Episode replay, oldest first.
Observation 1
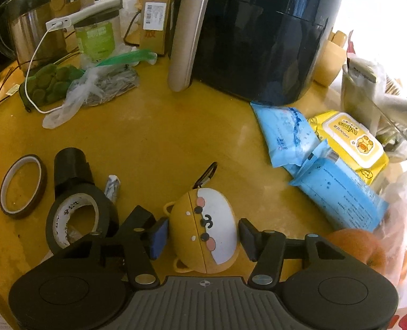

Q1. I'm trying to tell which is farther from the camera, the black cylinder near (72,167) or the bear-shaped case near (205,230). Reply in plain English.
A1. Looks like the black cylinder.

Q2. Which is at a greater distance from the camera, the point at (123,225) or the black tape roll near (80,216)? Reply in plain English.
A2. The black tape roll near (80,216), it's more distant.

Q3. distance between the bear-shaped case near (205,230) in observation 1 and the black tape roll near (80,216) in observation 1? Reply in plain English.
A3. About 13.3 centimetres, straight-line.

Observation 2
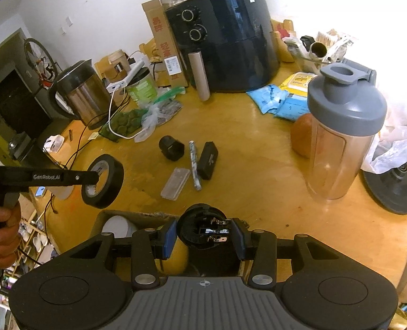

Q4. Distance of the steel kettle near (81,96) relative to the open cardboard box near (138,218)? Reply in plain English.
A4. ~58.5 centimetres

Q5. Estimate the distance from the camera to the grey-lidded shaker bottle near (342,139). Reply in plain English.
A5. Roughly 16.0 centimetres.

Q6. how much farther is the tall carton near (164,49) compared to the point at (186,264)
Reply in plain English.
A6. 28.5 centimetres behind.

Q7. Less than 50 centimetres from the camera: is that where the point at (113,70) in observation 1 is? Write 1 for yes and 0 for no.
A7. 1

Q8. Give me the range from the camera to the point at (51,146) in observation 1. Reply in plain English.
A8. 21.4 centimetres, roughly.

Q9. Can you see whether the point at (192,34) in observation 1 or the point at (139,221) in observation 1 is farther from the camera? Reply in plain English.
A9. The more distant is the point at (192,34) in observation 1.

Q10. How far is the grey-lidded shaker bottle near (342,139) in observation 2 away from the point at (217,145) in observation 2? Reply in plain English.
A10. roughly 27.4 centimetres

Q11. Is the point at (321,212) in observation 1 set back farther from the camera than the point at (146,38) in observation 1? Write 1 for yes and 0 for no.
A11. 0

